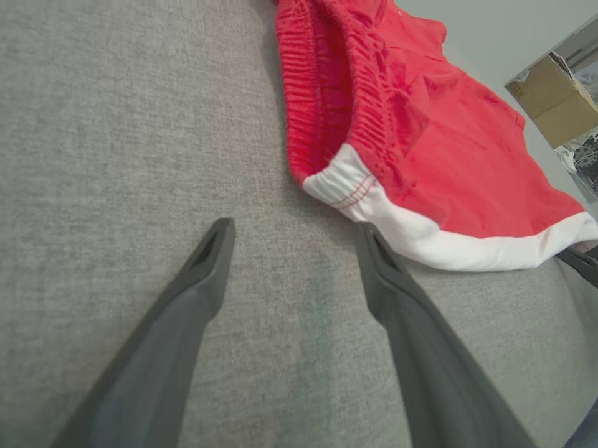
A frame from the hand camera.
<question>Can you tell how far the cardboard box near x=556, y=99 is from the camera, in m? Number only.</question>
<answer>0.937</answer>
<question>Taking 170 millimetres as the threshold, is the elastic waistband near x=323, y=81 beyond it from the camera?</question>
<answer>no</answer>
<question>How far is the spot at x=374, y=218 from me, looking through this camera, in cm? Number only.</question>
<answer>11.8</answer>
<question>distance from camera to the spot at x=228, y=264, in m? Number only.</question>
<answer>0.088</answer>
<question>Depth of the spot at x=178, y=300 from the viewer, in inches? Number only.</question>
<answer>2.7</answer>
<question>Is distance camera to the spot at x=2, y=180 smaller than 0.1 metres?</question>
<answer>yes</answer>
